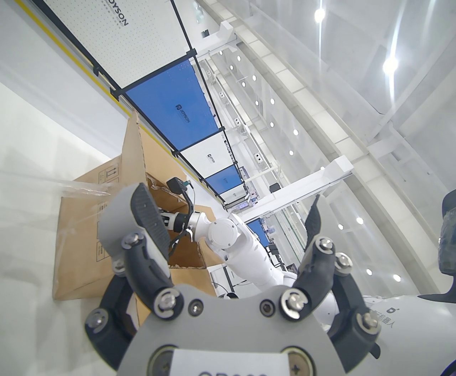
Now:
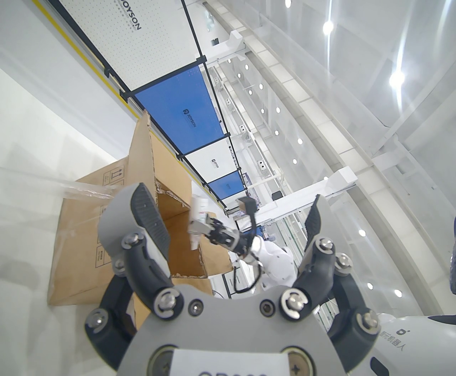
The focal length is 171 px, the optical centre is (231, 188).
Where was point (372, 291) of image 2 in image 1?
[371, 277]
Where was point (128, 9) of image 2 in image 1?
[114, 5]
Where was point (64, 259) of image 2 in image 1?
[66, 256]
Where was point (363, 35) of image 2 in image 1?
[355, 22]
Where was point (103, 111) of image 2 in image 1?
[94, 111]
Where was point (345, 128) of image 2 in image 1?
[340, 117]
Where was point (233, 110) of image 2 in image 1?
[227, 103]
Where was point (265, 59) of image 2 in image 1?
[257, 50]
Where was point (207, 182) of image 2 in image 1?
[204, 177]
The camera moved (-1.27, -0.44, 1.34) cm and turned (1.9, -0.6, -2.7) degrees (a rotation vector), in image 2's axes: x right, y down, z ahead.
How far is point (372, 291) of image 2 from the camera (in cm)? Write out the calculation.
In image 1: (371, 277)
Lens distortion: too large to triangulate
Estimated depth ≈ 486.5 cm
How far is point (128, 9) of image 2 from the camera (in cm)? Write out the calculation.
In image 1: (114, 5)
Lens distortion: too large to triangulate
Estimated depth ≈ 148.0 cm
